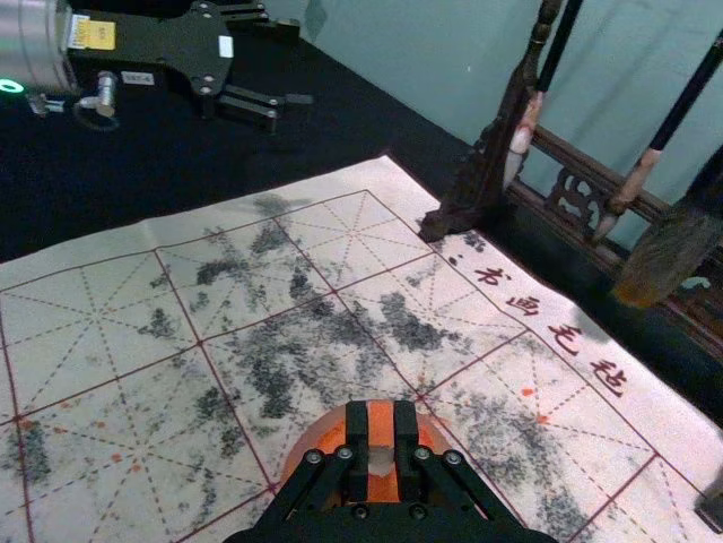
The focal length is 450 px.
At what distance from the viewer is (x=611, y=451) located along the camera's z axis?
0.253 m

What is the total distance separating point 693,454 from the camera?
25.7 cm

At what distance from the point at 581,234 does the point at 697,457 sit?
0.484 feet

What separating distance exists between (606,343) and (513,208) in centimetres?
14.8

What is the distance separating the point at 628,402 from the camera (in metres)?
0.278

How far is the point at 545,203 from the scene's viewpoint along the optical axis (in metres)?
0.324

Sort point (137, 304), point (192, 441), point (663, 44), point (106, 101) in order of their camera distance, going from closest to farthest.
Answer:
1. point (192, 441)
2. point (106, 101)
3. point (137, 304)
4. point (663, 44)

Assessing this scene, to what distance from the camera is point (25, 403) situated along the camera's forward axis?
0.240 metres

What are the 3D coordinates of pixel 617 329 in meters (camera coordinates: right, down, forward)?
(0.189, 0.042, 0.322)

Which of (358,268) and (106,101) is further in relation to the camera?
(358,268)

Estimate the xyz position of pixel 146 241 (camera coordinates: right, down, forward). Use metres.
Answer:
(-0.164, -0.023, 0.342)

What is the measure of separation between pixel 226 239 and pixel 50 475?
0.632 ft

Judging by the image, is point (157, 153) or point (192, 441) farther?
point (157, 153)

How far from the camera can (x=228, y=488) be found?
0.725 ft

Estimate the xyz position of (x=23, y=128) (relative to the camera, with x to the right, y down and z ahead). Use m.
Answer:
(-0.329, -0.141, 0.433)

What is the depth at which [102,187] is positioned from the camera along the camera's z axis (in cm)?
38.4

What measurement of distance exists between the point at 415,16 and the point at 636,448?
0.499 m

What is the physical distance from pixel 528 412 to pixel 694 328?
106mm

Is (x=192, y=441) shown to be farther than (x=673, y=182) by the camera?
No

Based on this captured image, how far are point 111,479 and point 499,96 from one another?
0.464m

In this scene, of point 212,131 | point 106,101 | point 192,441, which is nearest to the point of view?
point 192,441

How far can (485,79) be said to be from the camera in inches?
18.63

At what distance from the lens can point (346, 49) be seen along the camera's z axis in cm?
65.4
